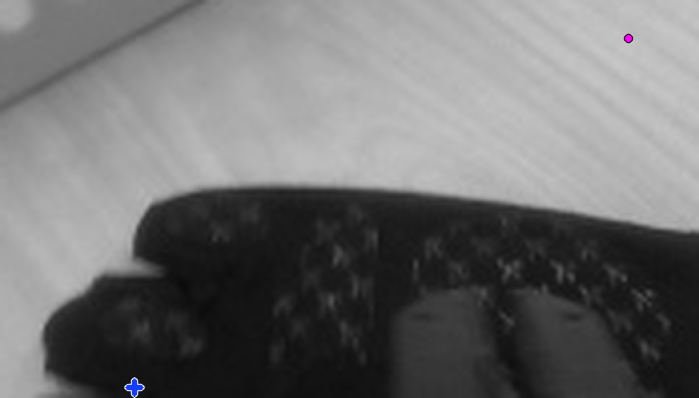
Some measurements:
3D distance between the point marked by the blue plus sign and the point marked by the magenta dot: 13.0 cm
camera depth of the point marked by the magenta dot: 19.5 cm
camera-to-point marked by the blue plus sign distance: 13.3 cm
